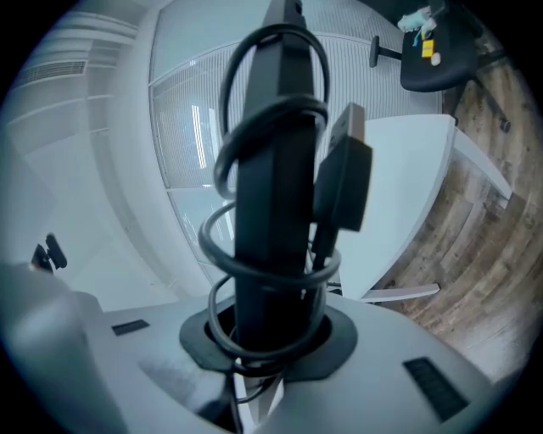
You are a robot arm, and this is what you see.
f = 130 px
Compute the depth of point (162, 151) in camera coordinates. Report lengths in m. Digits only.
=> 0.865
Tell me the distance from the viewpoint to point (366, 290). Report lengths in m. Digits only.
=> 0.456
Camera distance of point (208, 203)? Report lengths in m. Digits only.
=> 1.074
